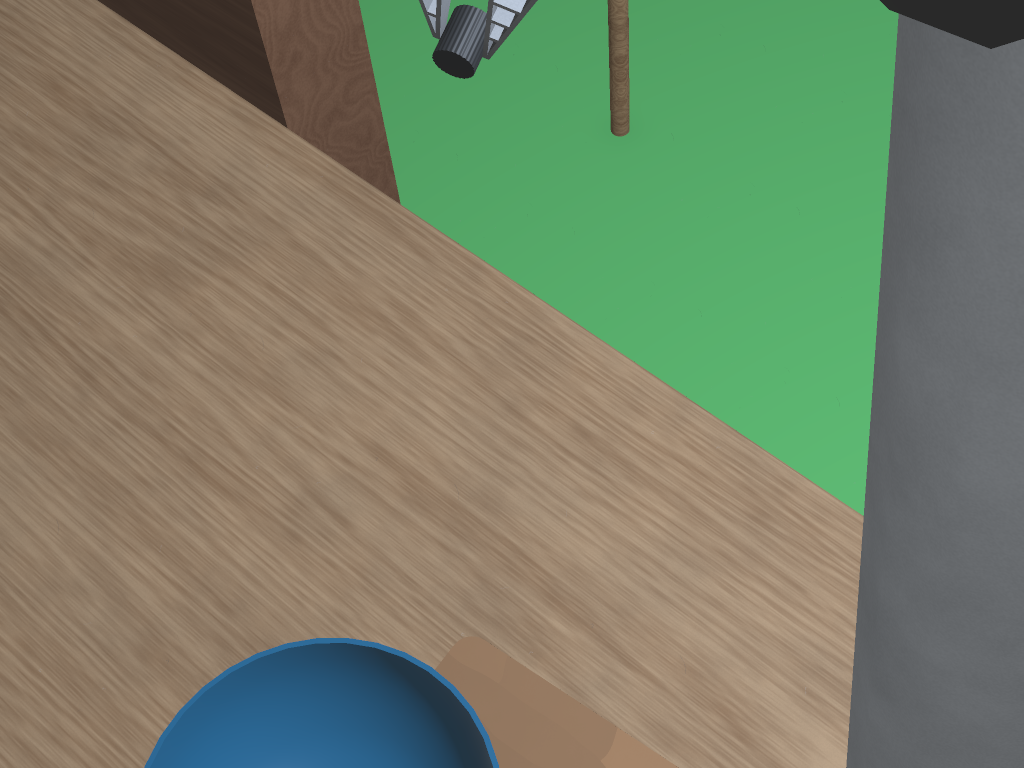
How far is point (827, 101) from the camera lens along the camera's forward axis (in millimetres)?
2263

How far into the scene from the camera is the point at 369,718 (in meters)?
0.841

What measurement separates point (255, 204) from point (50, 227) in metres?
0.146

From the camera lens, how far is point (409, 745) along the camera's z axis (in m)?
0.836

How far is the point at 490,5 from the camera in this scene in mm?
615

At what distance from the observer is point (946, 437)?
12.65 inches

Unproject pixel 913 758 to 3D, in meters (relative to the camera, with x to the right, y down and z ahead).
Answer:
(0.113, 0.105, 0.430)

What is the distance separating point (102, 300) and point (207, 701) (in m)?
0.345

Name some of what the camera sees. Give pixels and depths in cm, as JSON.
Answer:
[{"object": "cap", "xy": [461, 42], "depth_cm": 65.5}]

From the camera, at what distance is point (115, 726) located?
875mm

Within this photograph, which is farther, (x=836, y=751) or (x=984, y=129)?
(x=836, y=751)

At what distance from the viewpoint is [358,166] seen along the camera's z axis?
60.92 inches

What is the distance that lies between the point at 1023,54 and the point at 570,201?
6.452ft

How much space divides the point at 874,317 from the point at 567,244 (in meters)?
0.434

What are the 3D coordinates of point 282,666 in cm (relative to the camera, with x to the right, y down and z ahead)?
(-12.3, 15.2, 82.2)

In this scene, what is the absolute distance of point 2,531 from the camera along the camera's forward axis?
94.9 centimetres

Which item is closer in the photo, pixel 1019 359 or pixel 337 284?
pixel 1019 359

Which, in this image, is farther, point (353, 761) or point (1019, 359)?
point (353, 761)
